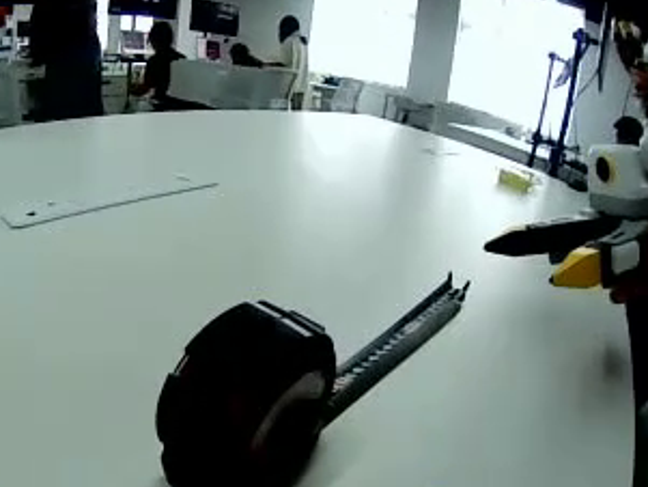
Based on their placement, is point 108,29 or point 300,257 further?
point 108,29

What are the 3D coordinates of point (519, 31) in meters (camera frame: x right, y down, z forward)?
(2.512, -2.587, 4.743)

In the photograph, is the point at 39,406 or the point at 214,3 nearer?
the point at 39,406

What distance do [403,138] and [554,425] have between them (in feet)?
4.302

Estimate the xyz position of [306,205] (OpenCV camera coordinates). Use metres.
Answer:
(-0.022, -0.050, 0.601)

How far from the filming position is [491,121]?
502.1cm

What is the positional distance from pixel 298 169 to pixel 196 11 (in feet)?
11.611

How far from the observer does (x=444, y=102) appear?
5345 mm

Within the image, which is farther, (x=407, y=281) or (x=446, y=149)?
(x=446, y=149)

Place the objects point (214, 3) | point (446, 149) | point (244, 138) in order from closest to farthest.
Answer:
1. point (244, 138)
2. point (446, 149)
3. point (214, 3)

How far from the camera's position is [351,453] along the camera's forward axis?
0.745 feet

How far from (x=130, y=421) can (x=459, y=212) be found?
66.5cm

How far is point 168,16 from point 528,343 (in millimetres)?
3781

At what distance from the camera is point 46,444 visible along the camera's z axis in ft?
0.577

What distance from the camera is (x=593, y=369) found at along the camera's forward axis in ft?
1.208

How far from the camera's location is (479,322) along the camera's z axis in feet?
1.312

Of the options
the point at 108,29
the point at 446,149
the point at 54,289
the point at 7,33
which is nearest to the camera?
the point at 54,289

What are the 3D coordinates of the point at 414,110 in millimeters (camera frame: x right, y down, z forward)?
(1167, -1637, 5397)

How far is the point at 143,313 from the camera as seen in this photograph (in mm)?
301

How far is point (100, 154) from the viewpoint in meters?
0.680

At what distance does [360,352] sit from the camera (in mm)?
307

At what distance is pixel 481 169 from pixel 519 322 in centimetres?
98.1

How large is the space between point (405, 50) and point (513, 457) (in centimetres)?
603.4
